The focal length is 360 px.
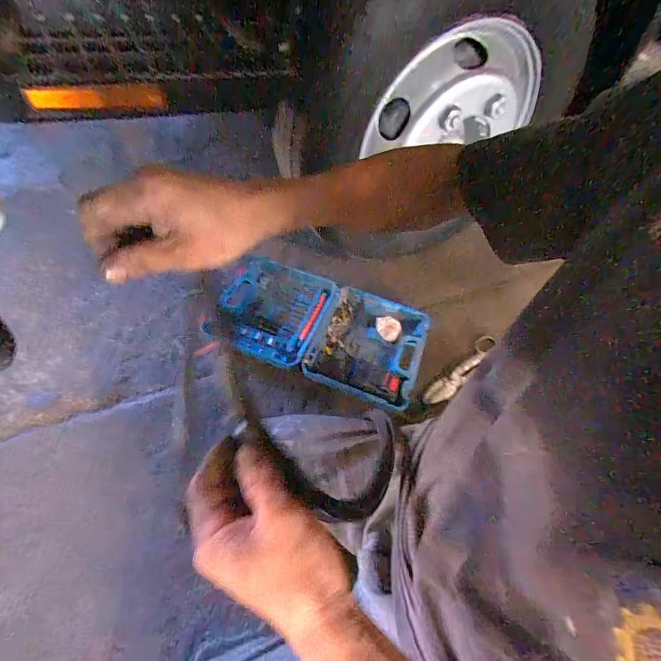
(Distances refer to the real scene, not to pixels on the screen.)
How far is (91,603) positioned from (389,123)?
98.0 centimetres

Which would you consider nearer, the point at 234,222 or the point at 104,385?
the point at 234,222

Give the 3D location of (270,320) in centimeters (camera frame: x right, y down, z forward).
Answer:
(-14.7, -2.5, 87.1)

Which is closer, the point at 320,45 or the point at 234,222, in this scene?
the point at 234,222

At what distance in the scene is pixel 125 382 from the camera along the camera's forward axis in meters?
0.771

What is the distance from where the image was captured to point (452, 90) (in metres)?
0.678

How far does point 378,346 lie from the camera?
0.857 metres

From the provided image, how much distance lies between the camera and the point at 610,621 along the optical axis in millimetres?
162

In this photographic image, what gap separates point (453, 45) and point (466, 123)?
0.137 metres

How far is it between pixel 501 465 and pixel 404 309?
0.672m

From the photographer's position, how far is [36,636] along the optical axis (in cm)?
52.6

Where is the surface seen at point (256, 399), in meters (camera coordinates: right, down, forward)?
(-0.152, 0.142, 0.741)

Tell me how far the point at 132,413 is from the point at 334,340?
17.75 inches

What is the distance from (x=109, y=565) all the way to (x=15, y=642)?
13.5 cm

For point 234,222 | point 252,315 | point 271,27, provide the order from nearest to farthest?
point 234,222 → point 271,27 → point 252,315

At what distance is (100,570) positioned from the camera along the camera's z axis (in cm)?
58.0

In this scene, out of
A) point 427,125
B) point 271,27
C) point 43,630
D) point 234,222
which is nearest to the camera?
point 234,222

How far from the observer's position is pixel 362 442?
0.506 m

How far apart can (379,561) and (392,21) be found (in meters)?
0.740

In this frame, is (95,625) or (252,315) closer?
(95,625)

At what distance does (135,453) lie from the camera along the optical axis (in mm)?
667

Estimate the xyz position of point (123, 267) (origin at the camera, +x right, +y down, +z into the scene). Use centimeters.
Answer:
(-13.9, -4.2, 24.1)

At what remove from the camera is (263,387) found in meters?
0.755
